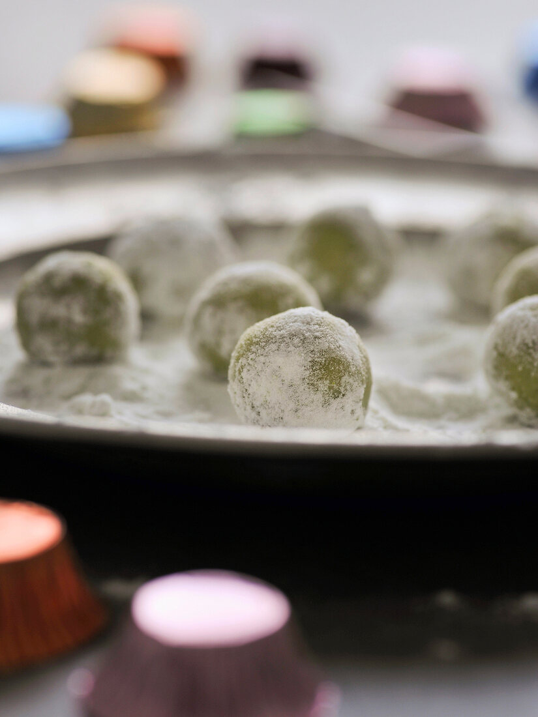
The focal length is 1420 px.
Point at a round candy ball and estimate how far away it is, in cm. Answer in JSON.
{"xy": [301, 373], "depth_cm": 24.4}
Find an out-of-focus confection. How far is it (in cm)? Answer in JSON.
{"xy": [239, 307], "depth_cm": 27.7}
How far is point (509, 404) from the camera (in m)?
0.263
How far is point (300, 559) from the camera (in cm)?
22.3
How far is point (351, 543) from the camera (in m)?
0.226
